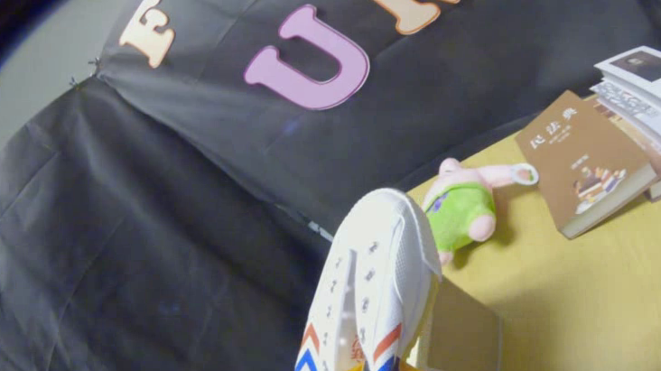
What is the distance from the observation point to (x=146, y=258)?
2.391ft

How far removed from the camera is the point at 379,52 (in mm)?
684

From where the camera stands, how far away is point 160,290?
27.37 inches

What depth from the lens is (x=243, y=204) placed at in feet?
3.328

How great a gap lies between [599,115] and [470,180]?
26.4 centimetres

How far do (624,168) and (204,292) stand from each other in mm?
981

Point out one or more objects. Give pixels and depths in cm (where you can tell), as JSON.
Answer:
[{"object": "green shirt", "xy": [467, 207], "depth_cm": 40.4}, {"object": "brown book", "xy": [584, 162], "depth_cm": 31.1}, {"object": "white sneaker", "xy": [367, 292]}, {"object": "storage box", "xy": [467, 347], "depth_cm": 23.0}, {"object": "yellow table", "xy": [611, 292], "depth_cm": 20.6}]

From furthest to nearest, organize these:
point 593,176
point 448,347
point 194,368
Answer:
point 194,368, point 593,176, point 448,347

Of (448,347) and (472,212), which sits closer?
(448,347)

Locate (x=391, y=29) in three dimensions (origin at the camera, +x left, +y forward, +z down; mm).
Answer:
(-121, 630, -455)

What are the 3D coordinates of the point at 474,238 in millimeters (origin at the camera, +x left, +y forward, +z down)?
(-213, 395, 85)

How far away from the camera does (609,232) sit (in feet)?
0.843

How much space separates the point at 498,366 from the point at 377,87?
74.7 centimetres

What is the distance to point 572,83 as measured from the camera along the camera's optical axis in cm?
52.2

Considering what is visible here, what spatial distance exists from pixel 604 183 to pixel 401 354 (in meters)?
0.364

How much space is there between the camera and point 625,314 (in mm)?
172

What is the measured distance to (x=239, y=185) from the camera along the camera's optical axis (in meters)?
1.054

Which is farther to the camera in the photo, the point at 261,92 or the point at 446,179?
the point at 261,92
